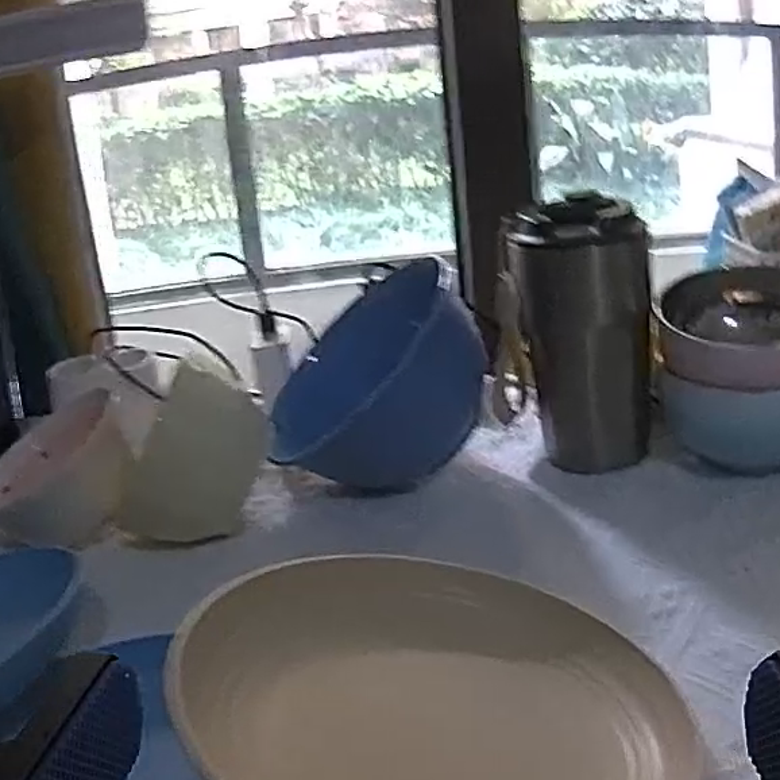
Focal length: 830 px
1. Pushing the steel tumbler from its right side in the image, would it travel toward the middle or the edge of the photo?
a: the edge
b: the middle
b: the middle
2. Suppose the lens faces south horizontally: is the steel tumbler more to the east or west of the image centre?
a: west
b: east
a: west
